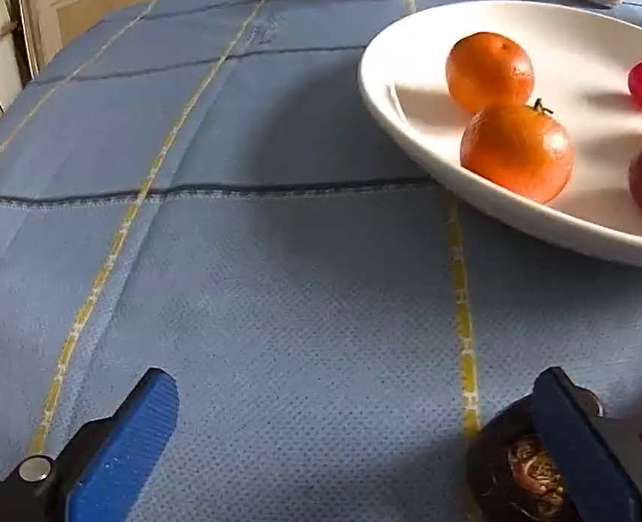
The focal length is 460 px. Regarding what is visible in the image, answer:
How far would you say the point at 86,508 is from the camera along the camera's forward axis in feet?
0.220

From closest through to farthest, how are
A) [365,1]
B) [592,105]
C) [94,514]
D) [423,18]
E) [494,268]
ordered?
1. [94,514]
2. [494,268]
3. [592,105]
4. [423,18]
5. [365,1]

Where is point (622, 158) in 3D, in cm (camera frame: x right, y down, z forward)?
(15.5, -5.3, 19.7)

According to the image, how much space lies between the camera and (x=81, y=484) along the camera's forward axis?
6.8cm

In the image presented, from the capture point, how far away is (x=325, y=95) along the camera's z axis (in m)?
0.274

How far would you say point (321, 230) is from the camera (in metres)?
0.197

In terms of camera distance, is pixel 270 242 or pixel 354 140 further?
pixel 354 140

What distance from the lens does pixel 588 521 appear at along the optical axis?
6.9 cm

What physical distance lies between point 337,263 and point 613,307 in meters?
0.112

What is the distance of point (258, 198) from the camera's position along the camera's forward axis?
21.7cm

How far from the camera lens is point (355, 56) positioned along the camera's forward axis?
308mm

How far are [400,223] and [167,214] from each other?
113 mm

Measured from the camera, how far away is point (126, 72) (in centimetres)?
35.2

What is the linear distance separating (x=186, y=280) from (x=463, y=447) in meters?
0.127

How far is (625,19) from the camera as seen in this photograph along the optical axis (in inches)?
13.53

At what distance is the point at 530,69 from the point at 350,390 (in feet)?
0.577

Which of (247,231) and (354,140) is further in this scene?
(354,140)

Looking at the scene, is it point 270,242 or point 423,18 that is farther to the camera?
point 423,18

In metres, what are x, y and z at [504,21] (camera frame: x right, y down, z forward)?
(0.129, -0.171, 0.277)

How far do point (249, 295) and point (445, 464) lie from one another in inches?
3.81

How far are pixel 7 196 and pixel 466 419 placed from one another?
0.962ft

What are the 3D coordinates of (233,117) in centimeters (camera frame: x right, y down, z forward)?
(-5.5, -8.8, 27.1)

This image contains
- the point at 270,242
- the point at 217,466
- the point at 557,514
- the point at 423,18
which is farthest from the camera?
the point at 423,18
